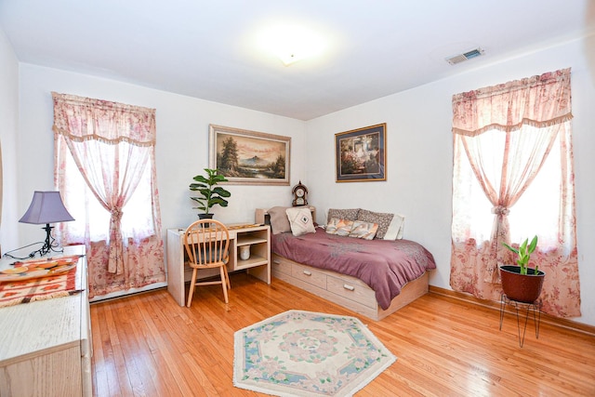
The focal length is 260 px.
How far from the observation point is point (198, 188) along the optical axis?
11.5 feet

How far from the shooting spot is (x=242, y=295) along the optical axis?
10.3ft

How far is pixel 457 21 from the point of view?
1.96 meters

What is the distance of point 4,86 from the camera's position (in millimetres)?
2076

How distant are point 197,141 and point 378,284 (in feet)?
9.38

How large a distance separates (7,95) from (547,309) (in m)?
4.97

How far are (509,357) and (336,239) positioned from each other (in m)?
1.94

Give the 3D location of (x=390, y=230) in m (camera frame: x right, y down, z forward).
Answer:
(1.20, 0.41, 3.38)

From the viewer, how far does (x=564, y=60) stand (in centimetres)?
228

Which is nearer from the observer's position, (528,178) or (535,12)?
(535,12)

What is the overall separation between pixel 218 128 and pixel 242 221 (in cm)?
140

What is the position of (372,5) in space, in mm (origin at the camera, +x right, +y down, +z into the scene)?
(506, -1308, 1775)

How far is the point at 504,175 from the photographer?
2.55 m

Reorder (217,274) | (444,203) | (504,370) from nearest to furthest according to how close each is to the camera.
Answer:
(504,370), (444,203), (217,274)

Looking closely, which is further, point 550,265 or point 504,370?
point 550,265

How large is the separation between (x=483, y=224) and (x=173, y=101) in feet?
12.8

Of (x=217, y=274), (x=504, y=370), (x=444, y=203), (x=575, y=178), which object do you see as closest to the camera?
(x=504, y=370)

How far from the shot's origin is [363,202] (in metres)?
3.88

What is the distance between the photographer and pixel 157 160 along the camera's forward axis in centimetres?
324

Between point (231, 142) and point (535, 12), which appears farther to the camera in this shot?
point (231, 142)

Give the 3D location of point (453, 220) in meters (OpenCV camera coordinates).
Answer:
(1.73, 0.25, 2.91)

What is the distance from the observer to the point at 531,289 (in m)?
2.09

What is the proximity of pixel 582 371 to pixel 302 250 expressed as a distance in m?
2.43
